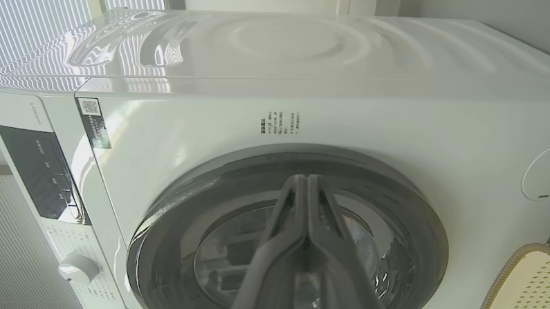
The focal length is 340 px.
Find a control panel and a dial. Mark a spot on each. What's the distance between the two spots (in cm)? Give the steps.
Control panel: at (42, 173), depth ≈ 42.1 cm
Dial: at (78, 267), depth ≈ 49.0 cm
Gap in the image plane ≈ 14.8 cm
Depth gap = 49.0 - 42.1 = 6.9 cm
Distance = sqrt(gap in the image plane^2 + depth gap^2) = sqrt(14.8^2 + 6.9^2) = 16.3 cm
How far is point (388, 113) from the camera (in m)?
0.381
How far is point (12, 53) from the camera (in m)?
1.118
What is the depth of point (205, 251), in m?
0.490
